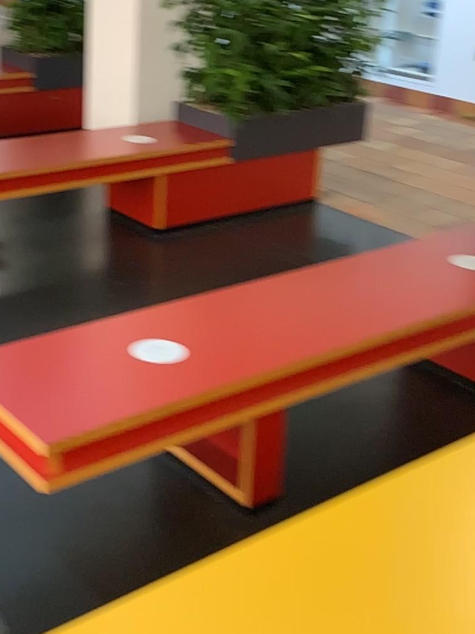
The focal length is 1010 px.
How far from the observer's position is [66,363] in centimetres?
262

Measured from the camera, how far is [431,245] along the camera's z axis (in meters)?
3.64

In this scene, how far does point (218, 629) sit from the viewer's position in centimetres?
174

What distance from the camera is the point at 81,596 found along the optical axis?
7.96 ft

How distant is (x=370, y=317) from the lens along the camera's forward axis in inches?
119

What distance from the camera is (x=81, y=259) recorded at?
4409 millimetres

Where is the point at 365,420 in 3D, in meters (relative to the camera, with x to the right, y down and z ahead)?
(0.41, 0.33, 3.30)

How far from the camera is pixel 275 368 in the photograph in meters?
2.69

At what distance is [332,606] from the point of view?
5.98 ft

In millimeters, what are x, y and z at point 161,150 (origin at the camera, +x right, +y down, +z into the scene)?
(-361, -791, 4749)

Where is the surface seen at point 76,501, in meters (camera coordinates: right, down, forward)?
(-0.44, 0.50, 2.80)

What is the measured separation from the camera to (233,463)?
2.90 metres
